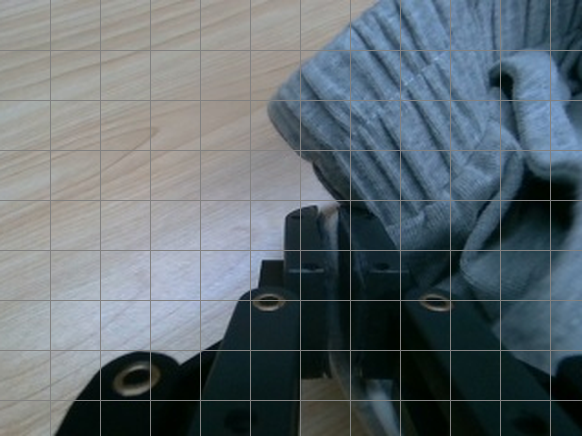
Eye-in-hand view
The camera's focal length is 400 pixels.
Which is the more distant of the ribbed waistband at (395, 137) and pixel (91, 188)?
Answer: pixel (91, 188)
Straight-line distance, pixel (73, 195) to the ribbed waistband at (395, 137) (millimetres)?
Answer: 127
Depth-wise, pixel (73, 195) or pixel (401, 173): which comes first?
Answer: pixel (401, 173)
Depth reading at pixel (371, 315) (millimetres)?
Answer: 81
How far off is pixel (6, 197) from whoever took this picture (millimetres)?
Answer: 157
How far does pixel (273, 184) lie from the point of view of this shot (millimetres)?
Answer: 157
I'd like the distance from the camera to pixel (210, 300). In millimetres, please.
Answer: 139
